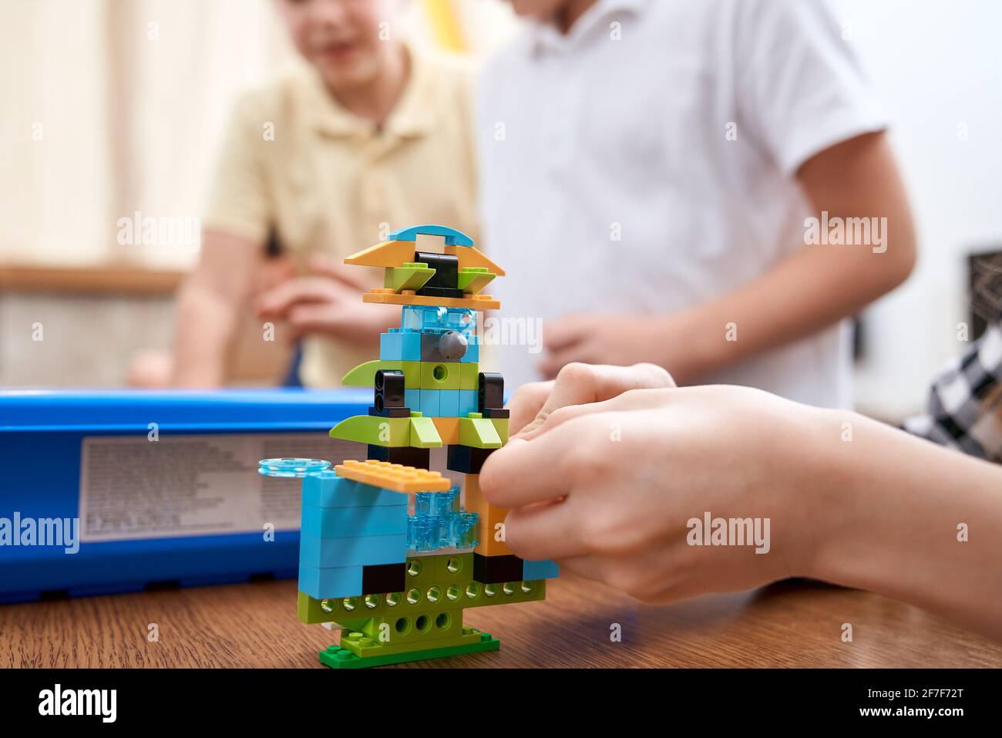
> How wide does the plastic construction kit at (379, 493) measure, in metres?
0.099 metres
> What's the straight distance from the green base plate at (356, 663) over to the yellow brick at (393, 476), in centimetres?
6.7 centimetres
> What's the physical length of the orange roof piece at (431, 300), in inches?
1.7 inches
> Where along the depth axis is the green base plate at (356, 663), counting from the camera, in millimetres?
398 millimetres
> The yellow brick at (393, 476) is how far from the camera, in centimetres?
37.3 centimetres
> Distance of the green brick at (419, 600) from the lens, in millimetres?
407 millimetres
